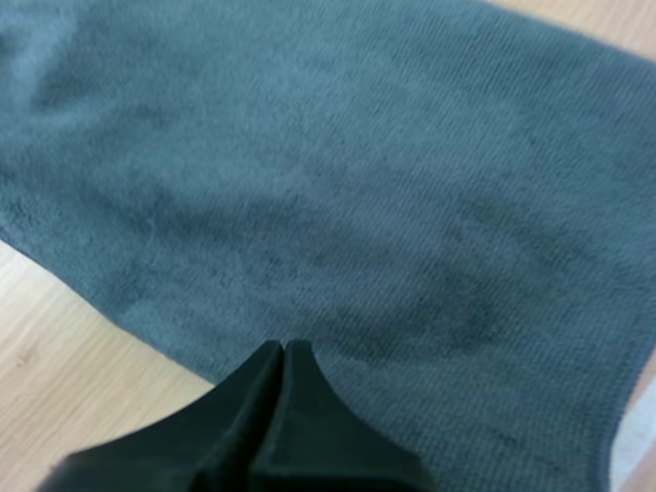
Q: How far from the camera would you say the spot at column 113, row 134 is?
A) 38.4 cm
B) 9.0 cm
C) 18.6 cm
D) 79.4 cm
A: C)
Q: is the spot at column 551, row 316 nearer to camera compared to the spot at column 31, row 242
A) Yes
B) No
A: A)
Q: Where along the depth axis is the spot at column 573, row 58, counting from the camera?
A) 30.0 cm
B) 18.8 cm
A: B)
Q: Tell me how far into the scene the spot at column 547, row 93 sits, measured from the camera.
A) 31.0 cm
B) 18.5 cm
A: B)
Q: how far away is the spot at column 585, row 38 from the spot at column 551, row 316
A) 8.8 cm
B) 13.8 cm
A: B)
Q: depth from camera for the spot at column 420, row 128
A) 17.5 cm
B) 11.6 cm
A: A)
